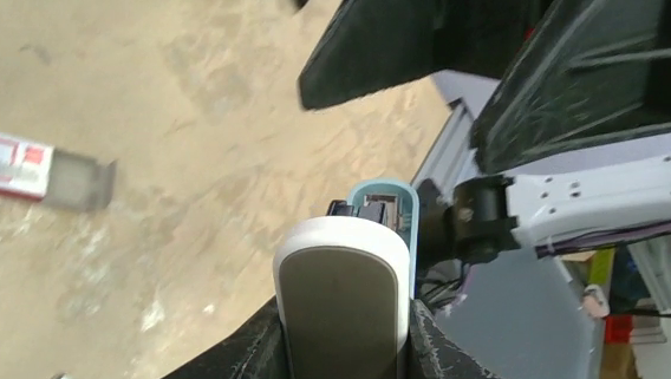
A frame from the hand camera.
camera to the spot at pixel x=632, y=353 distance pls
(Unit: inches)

That's 94.8 in.

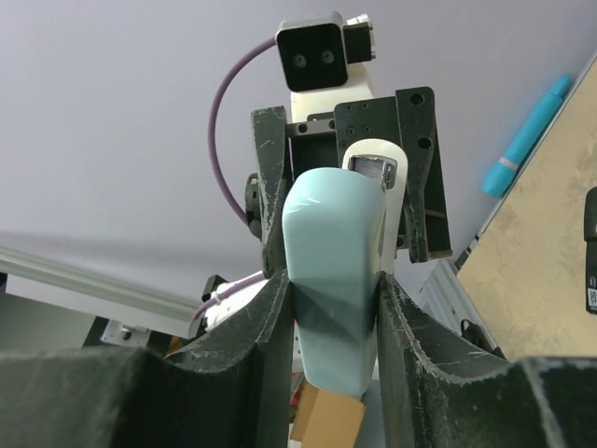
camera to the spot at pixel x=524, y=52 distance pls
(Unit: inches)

That's 25.3 in.

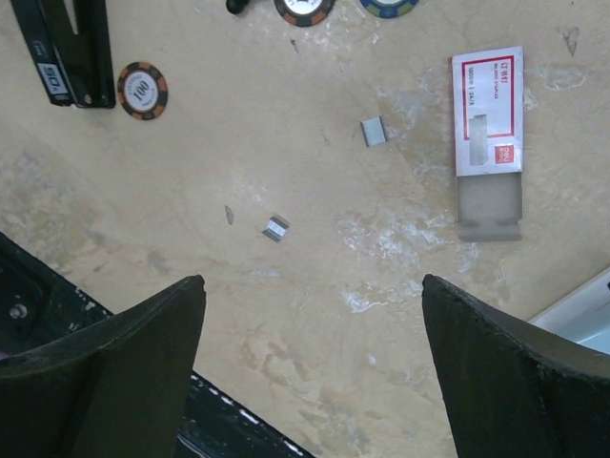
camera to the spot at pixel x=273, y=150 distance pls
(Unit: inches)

That's 11.2 in.

